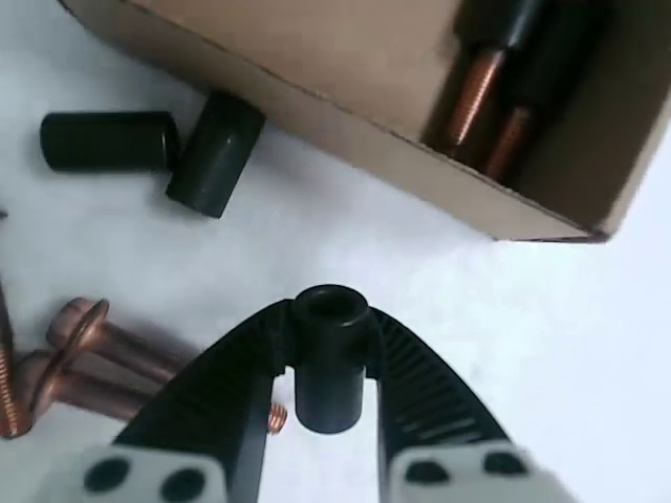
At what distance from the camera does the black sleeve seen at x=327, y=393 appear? 4.9 in, roughly.
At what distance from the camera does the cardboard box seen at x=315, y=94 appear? 4.4 in, roughly.
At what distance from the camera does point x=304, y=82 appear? 6.2 in, roughly.
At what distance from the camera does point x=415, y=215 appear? 6.6 in, roughly.
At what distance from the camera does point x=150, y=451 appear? 3.1 in, roughly.
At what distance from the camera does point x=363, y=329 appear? 4.7 in, roughly.
